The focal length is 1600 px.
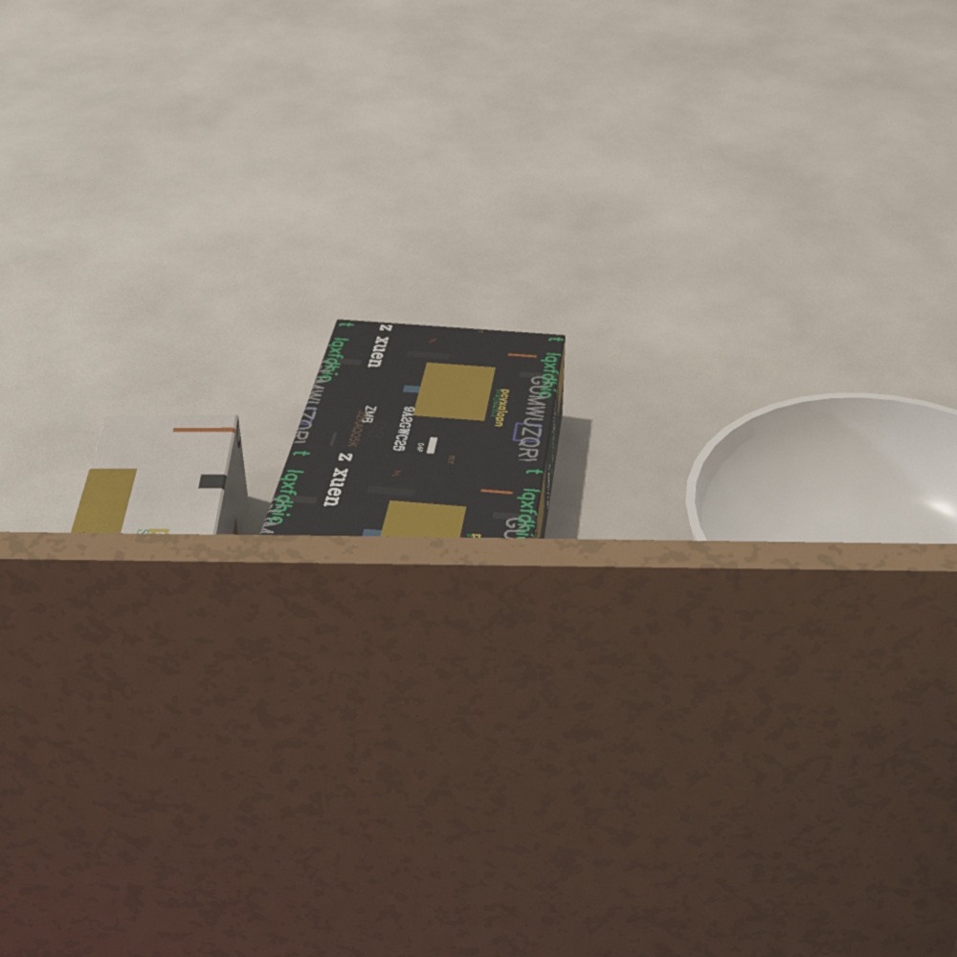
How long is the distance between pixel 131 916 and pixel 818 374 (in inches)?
16.93

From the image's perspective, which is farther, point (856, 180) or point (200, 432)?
point (856, 180)

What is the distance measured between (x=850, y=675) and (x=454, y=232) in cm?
51.7

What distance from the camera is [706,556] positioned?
0.748 feet

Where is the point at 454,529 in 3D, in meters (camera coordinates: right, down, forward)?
(-0.008, 0.016, 0.511)

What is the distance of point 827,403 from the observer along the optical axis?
57.5 cm

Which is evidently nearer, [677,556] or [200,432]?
[677,556]

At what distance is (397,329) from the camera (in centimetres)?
60.0

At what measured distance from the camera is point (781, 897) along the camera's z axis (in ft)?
0.896

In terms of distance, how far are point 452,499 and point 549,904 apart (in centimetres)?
25.7

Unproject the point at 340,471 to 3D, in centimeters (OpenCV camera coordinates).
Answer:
(-4.6, -0.2, 53.4)

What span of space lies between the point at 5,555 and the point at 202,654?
0.106 ft

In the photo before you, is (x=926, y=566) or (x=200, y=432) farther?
(x=200, y=432)

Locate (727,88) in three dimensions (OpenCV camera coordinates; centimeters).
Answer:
(13.2, -20.7, 84.8)

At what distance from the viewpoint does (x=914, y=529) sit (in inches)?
22.15

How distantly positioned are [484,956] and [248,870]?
4.7 cm

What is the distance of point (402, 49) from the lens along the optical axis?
887 mm

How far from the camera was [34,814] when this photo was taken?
26.4 centimetres

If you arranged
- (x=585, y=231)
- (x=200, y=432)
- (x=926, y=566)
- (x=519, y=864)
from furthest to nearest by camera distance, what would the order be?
1. (x=585, y=231)
2. (x=200, y=432)
3. (x=519, y=864)
4. (x=926, y=566)

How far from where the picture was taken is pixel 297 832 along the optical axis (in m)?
0.265

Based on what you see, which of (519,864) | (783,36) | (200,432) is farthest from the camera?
(783,36)

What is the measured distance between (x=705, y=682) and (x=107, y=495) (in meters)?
0.326

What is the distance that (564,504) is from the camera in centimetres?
58.0
